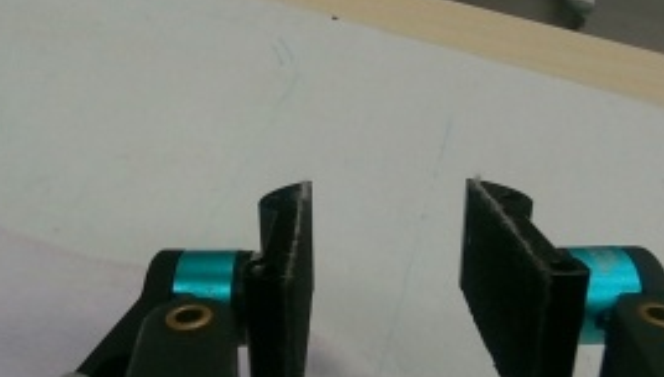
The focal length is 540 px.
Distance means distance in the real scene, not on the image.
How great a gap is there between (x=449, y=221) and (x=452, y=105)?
0.065 m

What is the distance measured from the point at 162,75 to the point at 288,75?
0.183ft

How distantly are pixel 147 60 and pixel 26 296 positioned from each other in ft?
0.394

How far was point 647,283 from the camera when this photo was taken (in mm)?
77

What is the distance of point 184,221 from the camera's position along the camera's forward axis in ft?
0.627

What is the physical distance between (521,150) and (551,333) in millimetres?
164

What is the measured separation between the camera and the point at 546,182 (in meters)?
0.215

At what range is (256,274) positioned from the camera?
75 millimetres

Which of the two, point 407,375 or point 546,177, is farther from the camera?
point 546,177

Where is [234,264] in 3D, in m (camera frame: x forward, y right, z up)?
(0.081, -0.015, -0.012)

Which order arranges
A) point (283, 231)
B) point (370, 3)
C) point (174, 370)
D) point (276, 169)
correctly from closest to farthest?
point (174, 370)
point (283, 231)
point (276, 169)
point (370, 3)

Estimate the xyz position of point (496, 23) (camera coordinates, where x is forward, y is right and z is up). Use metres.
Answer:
(0.314, 0.095, 0.095)

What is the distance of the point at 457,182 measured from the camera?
0.211 meters

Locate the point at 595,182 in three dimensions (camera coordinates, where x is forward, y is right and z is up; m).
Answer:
(0.217, 0.107, 0.002)

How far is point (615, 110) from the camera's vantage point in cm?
24.6

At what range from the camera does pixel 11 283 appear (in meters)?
0.171

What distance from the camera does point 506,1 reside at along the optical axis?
58.68 inches

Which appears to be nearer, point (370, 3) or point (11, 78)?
point (11, 78)

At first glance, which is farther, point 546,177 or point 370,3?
point 370,3

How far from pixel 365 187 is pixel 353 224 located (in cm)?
1.8

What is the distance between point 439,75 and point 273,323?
199 mm

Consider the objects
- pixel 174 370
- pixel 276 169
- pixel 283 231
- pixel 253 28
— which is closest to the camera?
pixel 174 370

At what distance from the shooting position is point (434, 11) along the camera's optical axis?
316mm
